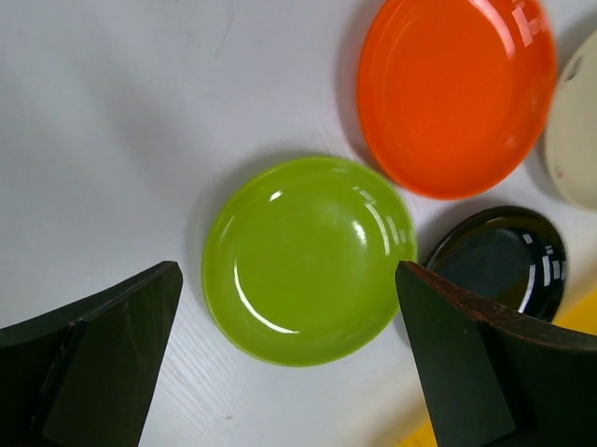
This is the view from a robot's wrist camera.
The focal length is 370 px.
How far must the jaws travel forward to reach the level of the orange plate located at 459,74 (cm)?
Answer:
Looks like 16 cm.
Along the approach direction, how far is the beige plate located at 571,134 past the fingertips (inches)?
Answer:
Roughly 6 in ahead of the tips.
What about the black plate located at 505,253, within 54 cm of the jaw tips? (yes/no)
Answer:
yes
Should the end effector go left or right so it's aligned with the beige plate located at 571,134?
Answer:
Right, as far as I can tell.
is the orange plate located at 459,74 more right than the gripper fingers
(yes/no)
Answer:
yes
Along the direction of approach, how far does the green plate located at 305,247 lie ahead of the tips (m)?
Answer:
0.07 m or so.
